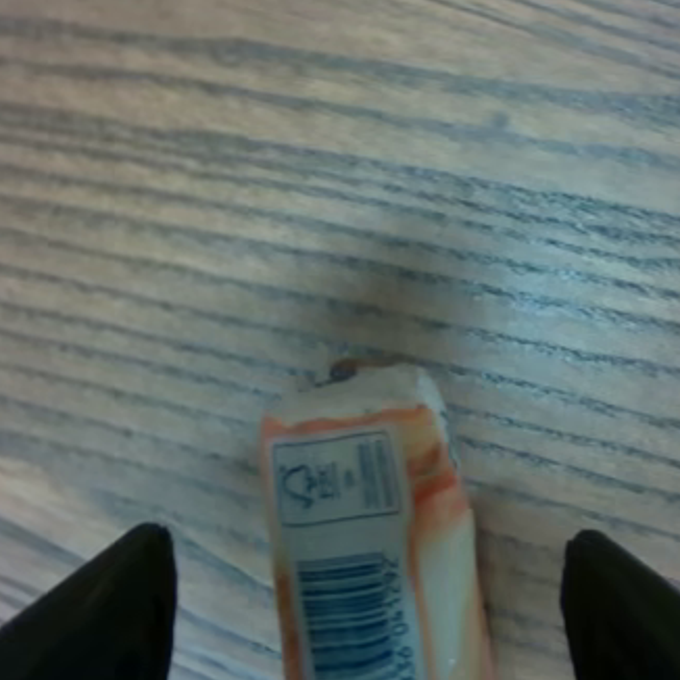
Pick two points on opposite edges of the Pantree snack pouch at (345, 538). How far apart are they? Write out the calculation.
Real size ≈ 2.5 cm
Opposite edges: (274, 546), (471, 524)
Size in the image = sqrt((471 - 274)^2 + (546 - 524)^2) = 198 px
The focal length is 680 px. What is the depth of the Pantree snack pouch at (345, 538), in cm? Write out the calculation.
Distance = focal length * real size / size in the image = 680 * 2.5 / 198 = 8.6 cm
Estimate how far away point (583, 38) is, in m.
0.14
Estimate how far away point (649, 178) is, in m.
0.14
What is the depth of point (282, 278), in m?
0.14
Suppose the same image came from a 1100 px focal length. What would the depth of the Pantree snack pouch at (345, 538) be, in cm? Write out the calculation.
Distance = focal length * real size / size in the image = 1100 * 2.5 / 198 = 13.9 cm
